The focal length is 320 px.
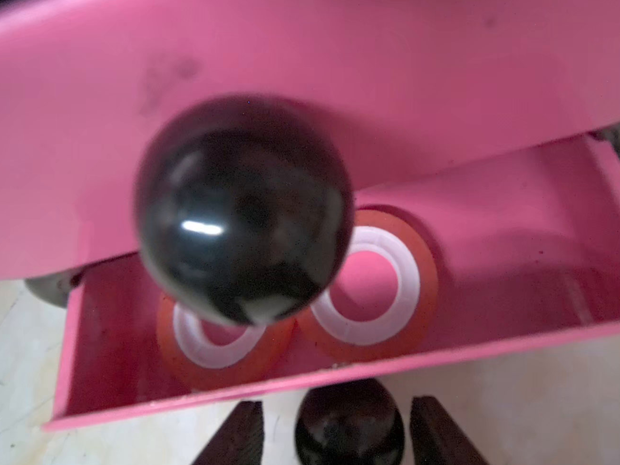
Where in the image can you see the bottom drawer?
(565, 277)

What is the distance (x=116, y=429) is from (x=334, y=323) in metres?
0.108

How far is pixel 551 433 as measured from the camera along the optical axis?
10.2 centimetres

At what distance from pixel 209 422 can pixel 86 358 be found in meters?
0.052

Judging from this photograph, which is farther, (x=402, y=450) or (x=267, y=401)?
(x=267, y=401)

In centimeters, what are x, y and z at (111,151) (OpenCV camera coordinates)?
(-3.4, -1.3, 5.9)

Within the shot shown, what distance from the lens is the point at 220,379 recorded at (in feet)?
0.390

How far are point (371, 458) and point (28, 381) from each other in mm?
173

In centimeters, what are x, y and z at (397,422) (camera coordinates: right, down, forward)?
(2.6, 5.2, 9.0)

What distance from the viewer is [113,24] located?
0.044 meters

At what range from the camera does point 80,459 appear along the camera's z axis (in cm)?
14.3

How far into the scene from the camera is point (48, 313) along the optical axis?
6.92 inches

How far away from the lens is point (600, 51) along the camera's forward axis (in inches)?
2.05

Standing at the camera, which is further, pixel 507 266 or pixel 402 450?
pixel 507 266

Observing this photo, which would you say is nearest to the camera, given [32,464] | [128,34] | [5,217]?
[128,34]

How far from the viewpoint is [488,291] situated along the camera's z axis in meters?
0.117

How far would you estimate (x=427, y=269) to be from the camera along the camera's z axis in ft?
0.385

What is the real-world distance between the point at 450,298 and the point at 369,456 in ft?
0.202
